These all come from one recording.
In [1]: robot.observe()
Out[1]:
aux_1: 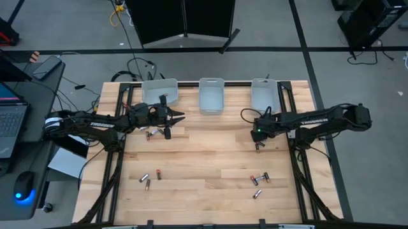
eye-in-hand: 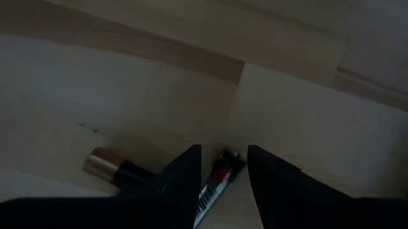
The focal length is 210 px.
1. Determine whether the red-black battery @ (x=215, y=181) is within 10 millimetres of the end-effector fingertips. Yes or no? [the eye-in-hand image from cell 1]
No
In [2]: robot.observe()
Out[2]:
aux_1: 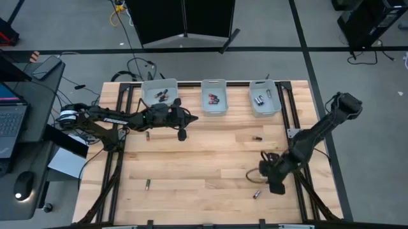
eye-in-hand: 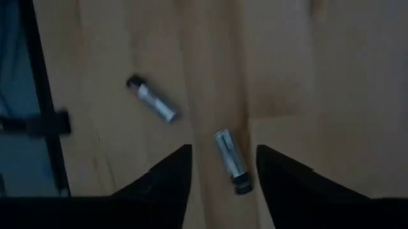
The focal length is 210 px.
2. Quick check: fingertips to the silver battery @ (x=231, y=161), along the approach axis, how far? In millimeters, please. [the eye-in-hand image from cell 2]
27 millimetres
